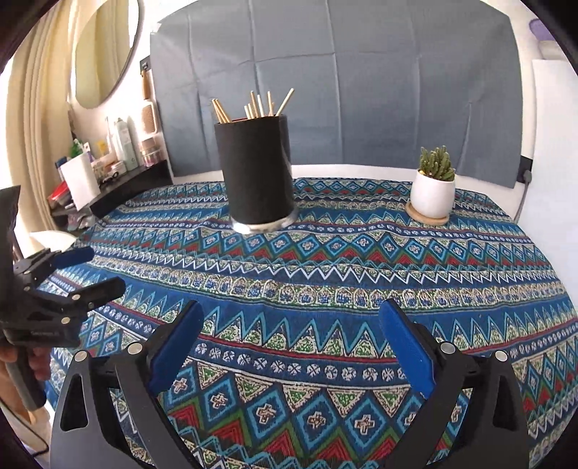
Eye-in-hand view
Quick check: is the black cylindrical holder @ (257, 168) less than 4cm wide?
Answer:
no
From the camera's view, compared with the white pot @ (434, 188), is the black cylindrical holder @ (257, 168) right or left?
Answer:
left
